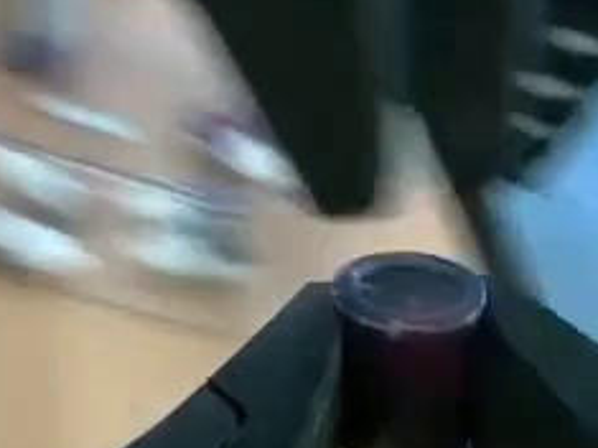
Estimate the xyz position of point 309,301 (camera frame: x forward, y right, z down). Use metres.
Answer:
(0.097, 0.001, 0.009)

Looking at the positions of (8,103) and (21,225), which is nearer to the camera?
(21,225)

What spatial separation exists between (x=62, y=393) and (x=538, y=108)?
18.01 inches

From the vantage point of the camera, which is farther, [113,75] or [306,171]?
[113,75]

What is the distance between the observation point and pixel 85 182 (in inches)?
13.97

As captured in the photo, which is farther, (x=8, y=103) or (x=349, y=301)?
(x=8, y=103)

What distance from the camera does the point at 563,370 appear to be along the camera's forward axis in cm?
7.6

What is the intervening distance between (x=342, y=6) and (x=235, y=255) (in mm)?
249

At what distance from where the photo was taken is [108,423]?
0.29m

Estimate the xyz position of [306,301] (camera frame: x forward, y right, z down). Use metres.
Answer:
(0.097, 0.001, 0.009)

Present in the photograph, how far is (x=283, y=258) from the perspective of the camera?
0.36 m

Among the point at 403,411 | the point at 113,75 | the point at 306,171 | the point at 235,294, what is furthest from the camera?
the point at 113,75

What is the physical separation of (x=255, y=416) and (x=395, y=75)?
0.225 ft

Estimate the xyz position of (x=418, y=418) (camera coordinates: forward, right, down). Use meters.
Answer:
(0.095, 0.014, 0.022)

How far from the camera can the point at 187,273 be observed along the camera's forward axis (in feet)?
1.12

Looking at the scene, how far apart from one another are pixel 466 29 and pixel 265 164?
240mm

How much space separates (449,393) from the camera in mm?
94

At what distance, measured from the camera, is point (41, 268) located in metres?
0.32

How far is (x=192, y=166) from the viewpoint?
1.249 ft

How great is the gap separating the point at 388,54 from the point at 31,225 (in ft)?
0.80

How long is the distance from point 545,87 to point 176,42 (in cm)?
31.1

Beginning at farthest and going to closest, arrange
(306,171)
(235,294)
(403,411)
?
1. (235,294)
2. (306,171)
3. (403,411)

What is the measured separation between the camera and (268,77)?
0.12 metres
